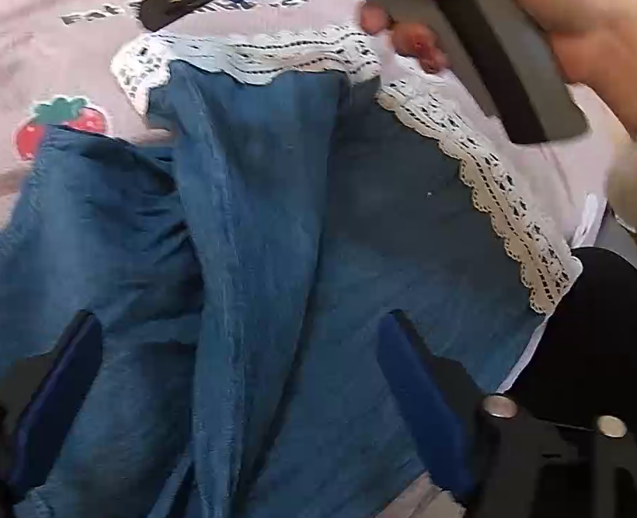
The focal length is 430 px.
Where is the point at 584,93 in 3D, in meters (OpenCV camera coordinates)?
(0.373, -0.203, 0.475)

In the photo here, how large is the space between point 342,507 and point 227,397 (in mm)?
69

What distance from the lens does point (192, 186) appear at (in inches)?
6.42

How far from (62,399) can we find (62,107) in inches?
8.40

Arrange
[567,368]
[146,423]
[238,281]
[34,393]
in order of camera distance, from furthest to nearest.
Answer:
1. [567,368]
2. [238,281]
3. [146,423]
4. [34,393]

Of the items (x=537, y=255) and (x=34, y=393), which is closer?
(x=34, y=393)

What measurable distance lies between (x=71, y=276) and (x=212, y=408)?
0.07 metres

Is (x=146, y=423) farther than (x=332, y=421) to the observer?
No

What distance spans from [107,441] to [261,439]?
0.05 meters

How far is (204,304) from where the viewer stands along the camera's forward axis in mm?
152

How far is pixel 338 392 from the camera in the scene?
0.17 m

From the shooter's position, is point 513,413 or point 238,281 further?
point 238,281

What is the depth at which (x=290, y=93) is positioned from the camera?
23.2 centimetres

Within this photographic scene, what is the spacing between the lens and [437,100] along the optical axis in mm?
306

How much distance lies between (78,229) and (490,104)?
175mm

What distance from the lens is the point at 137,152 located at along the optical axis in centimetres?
16.7

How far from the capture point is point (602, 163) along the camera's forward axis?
1.365 ft

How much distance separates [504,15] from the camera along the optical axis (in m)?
0.14

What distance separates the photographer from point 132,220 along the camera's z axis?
5.92 inches

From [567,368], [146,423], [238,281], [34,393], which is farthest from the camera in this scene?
[567,368]

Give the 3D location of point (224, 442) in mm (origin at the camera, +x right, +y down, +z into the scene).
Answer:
(-29, 62, 133)

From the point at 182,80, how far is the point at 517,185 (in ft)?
0.75

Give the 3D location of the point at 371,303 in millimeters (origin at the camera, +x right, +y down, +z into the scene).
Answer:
(25, 20, 197)
